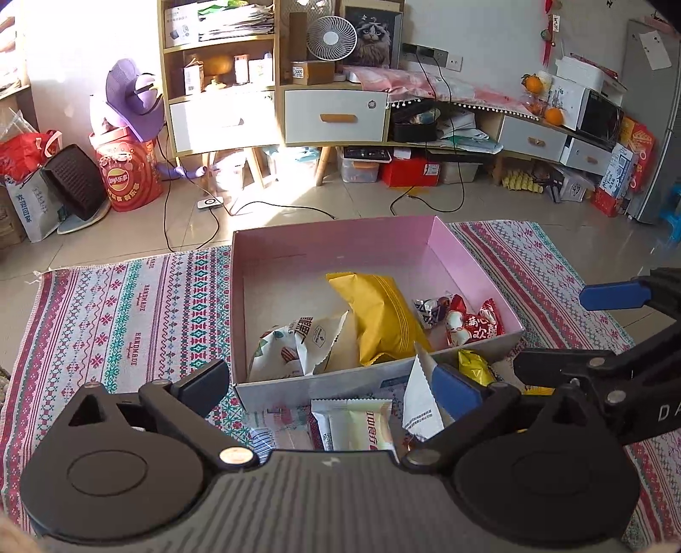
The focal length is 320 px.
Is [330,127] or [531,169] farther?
[531,169]

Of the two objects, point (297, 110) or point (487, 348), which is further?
point (297, 110)

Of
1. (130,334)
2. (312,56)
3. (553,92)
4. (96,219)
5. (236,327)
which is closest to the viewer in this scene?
(236,327)

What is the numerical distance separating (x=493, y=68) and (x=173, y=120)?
1.44 metres

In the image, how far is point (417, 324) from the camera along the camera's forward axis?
250 millimetres

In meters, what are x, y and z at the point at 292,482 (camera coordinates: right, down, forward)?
(-0.007, 0.036, 0.052)

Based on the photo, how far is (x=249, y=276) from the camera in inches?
13.63

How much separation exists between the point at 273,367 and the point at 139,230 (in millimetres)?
1004

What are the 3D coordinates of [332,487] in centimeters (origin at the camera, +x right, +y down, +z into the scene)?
(0.0, 3.6, 5.1)

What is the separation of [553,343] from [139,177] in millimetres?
1322

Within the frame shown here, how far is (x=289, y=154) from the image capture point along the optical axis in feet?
3.72

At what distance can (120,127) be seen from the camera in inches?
33.52

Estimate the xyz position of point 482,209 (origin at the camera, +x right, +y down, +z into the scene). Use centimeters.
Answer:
(62.8, -34.2, 118.0)

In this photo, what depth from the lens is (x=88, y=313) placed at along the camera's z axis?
29.1 cm

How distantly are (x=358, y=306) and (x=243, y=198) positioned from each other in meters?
0.97

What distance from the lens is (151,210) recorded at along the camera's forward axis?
1045 millimetres

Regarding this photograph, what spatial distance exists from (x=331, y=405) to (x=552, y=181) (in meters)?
1.77

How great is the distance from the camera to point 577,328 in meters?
0.31

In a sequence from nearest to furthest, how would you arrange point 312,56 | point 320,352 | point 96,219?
1. point 320,352
2. point 312,56
3. point 96,219

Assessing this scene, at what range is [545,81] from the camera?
1089mm

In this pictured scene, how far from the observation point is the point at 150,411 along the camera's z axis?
0.08 metres

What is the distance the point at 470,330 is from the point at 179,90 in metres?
1.12
